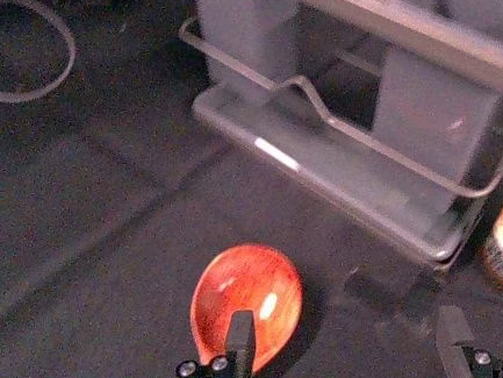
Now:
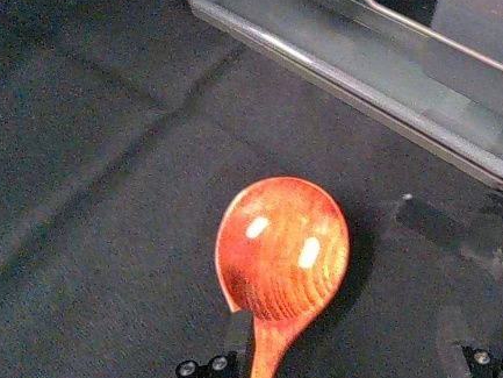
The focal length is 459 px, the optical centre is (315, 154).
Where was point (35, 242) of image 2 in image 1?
[42, 289]
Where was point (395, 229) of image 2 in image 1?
[342, 295]
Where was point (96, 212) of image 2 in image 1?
[97, 267]
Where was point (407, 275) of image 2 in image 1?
[348, 332]
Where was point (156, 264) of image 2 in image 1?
[141, 313]
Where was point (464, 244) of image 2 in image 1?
[398, 309]
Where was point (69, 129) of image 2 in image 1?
[83, 200]
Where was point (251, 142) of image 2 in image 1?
[231, 219]
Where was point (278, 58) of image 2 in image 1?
[259, 156]
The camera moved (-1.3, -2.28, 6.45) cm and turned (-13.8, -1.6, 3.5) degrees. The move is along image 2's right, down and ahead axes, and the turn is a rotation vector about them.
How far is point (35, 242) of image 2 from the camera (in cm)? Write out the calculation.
Match in image 1: (42, 289)
Lens distortion: small
Corrected for the turn = (42, 289) rotated by (13.8, 1.6, -3.5) degrees = (75, 189)
Shift in y = 189 - 242 = -53 px
Pixels from centre = 189 - 154 = 35 px
Depth = (focal length * move down - pixels from centre * move ahead) / shift = (459 * (-2.28) - 35 * 6.45) / (-53) = (-1046.52 - 225.75) / (-53) = -1272.27 / (-53) = 24.0 cm
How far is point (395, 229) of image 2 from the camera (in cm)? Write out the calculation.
Match in image 1: (342, 295)
Lens distortion: small
Corrected for the turn = (342, 295) rotated by (13.8, 1.6, -3.5) degrees = (358, 178)
Shift in y = 178 - 229 = -51 px
Pixels from centre = 178 - 154 = 24 px
Depth = (focal length * move down - pixels from centre * move ahead) / shift = (459 * (-2.28) - 24 * 6.45) / (-51) = (-1046.52 - 154.8) / (-51) = -1201.32 / (-51) = 23.6 cm
